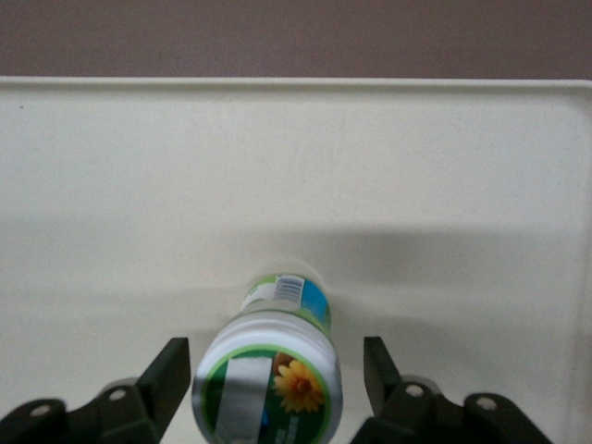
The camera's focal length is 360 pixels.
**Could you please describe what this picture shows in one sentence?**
A white cylindrical container with a green label and a yellow flower design is in a pale tray, between two black gripper fingers.

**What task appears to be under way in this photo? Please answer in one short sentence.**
A gripper appears to be positioned to pick up a white container.

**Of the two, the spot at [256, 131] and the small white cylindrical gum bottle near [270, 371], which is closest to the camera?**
The small white cylindrical gum bottle near [270, 371].

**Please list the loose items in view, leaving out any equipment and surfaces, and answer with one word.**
Container

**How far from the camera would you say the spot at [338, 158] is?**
About 19.7 cm.

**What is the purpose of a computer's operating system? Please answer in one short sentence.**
It manages the computer's hardware and allows programs to run.

